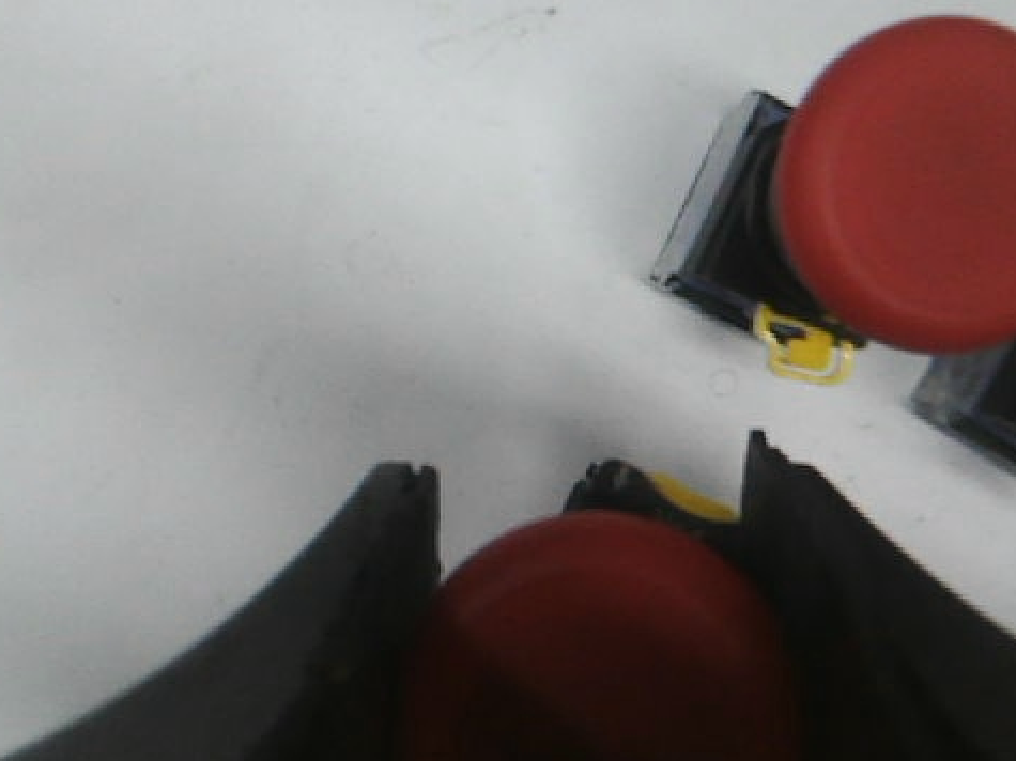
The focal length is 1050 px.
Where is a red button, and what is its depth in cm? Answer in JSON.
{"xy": [940, 193], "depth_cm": 12.0}
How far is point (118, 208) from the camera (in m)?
0.179
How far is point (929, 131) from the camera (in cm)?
11.9
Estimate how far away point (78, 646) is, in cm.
17.7
